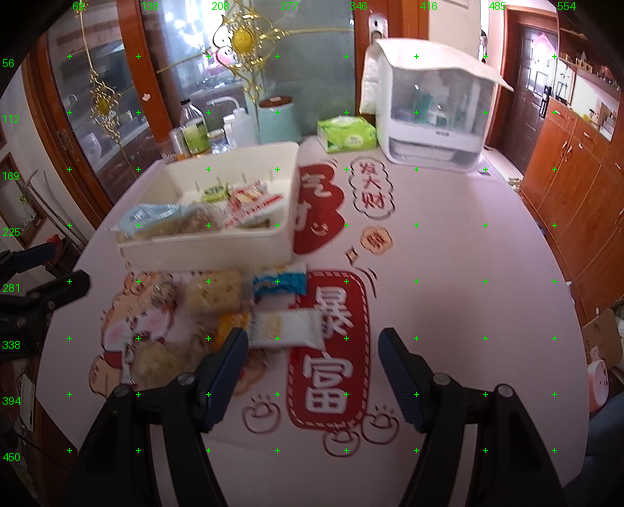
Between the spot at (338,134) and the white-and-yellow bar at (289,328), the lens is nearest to the white-and-yellow bar at (289,328).
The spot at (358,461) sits 188 mm from the camera.
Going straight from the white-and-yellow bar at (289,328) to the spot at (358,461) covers 169 mm.
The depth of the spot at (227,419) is 223 mm.
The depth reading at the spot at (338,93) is 535 mm.
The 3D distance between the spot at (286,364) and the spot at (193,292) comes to 157 mm.
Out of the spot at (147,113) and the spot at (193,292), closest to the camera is the spot at (193,292).
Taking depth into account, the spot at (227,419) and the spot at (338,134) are 586 mm apart.
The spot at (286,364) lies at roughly 263 mm from the camera.
